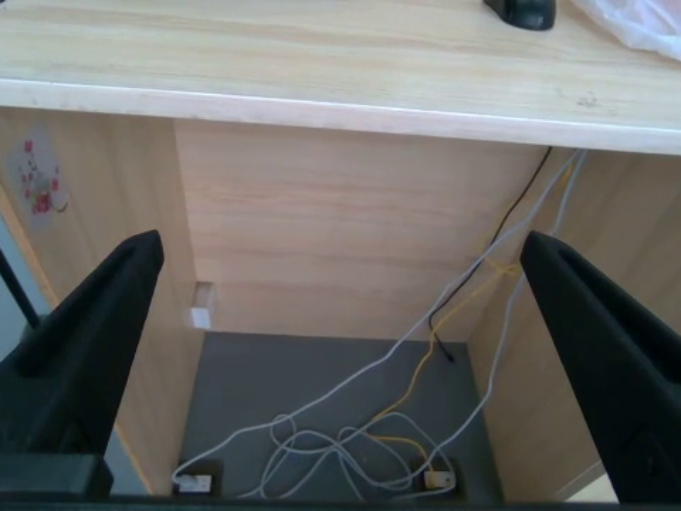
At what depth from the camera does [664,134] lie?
315mm

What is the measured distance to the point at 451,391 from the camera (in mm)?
1222

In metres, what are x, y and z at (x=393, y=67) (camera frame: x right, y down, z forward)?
(0.036, -0.131, 0.331)

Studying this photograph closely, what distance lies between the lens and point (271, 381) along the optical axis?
3.826ft

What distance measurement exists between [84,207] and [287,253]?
0.590 metres

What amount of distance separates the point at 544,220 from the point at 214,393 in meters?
0.843

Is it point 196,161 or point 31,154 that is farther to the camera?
point 196,161

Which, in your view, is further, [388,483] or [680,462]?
[388,483]

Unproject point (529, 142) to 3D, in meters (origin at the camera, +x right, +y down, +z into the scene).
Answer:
(0.119, -0.071, 0.306)

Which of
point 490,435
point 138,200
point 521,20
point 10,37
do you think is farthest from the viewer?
point 490,435

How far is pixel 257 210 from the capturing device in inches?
38.19

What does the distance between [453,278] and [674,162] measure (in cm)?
53.7

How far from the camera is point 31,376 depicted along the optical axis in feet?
0.251

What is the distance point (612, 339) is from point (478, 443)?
118.1 cm

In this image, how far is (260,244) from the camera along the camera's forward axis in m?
1.040

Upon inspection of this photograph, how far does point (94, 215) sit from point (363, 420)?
839mm

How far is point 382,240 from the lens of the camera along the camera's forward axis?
3.442 ft

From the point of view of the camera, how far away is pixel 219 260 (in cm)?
106.6

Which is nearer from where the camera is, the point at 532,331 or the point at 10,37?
the point at 10,37

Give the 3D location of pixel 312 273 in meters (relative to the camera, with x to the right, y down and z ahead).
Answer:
(-0.070, 0.044, 1.114)

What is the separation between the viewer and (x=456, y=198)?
0.974m

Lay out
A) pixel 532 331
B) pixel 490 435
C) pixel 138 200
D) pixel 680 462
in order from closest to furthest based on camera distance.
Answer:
pixel 680 462 < pixel 138 200 < pixel 532 331 < pixel 490 435

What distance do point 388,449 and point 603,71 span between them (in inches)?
37.57
